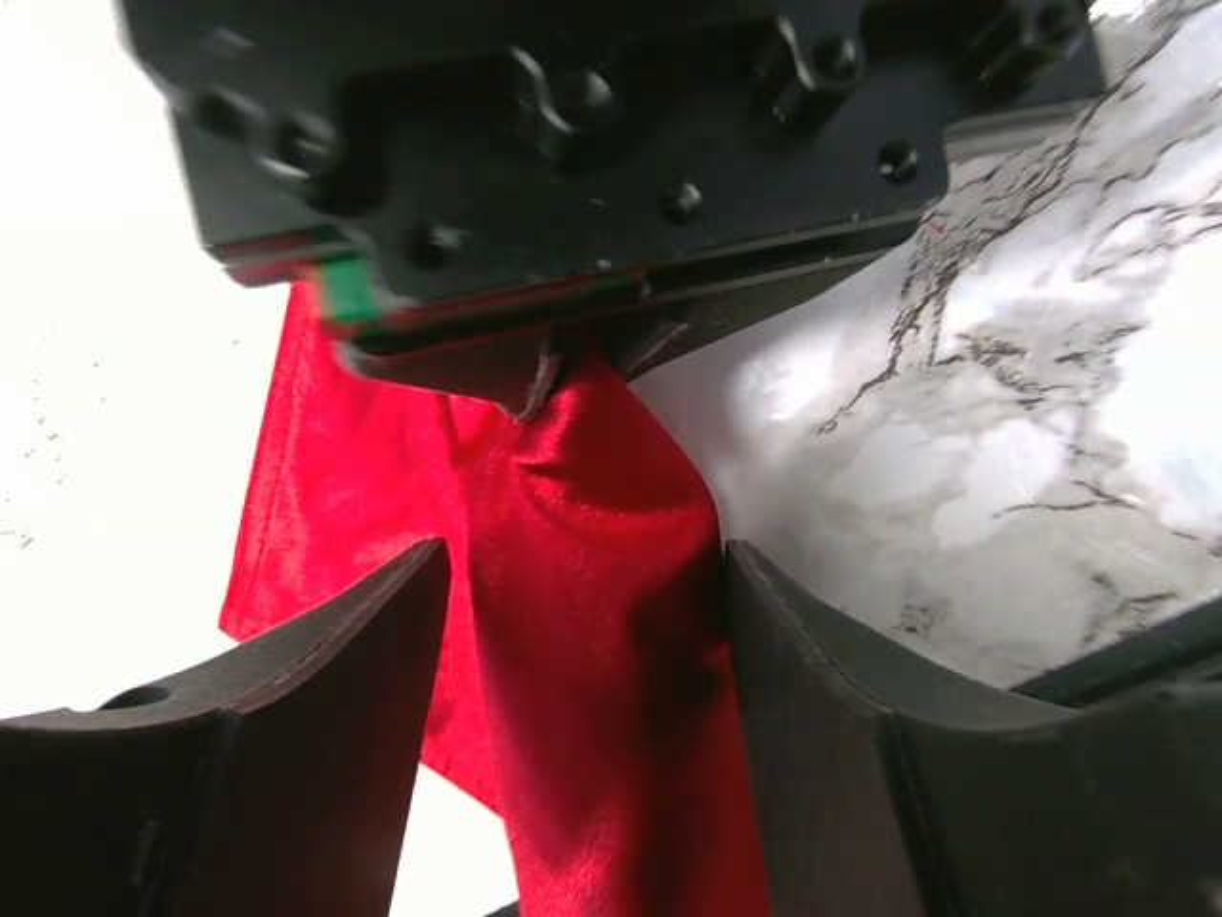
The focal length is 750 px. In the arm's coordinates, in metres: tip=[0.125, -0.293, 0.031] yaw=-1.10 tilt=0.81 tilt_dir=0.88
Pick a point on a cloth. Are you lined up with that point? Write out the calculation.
Cloth: pixel (583, 715)
Going straight down, the gripper lands at: (583, 561)
Gap right in the picture ≈ 0.006 m
Gap up in the picture ≈ -0.026 m
Picture right, in the arm's axes = (cos(yaw), sin(yaw)) = (cos(-1.10), sin(-1.10)) = (0.454, -0.891)
Picture up, in the arm's axes = (-sin(yaw), cos(yaw)) = (0.891, 0.454)
Move = gap right · picture right + gap up · picture up = 0.006 · (0.454, -0.891) + (-0.026) · (0.891, 0.454) = (-0.020, -0.017) m
New position = tip + move = (0.125, -0.293) + (-0.020, -0.017) = (0.105, -0.310) m
Length of the move = √((-0.020)² + (-0.017)²) = 0.026 m
Lined up (within 0.02 m)? 0.026 ≥ 0.02, so no
